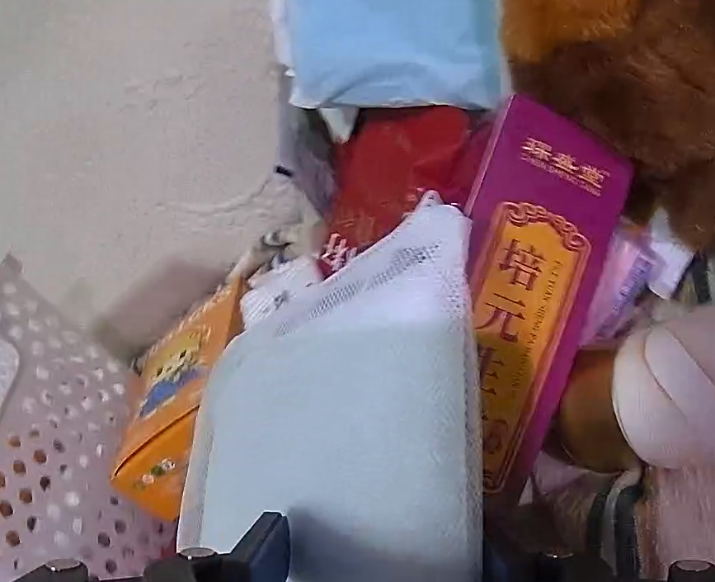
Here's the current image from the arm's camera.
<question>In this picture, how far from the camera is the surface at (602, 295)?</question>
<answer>Roughly 18.1cm from the viewpoint.</answer>
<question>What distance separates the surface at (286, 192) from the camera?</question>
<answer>Around 35.2cm.</answer>
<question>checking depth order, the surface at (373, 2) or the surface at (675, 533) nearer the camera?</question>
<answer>The surface at (675, 533), by the look of it.</answer>
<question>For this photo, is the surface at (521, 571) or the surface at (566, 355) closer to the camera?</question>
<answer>The closer one is the surface at (521, 571).</answer>
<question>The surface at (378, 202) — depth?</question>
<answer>22.1cm, roughly.</answer>
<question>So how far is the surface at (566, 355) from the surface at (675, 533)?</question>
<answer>6.0cm</answer>
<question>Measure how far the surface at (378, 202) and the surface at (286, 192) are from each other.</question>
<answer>Roughly 14.2cm.</answer>
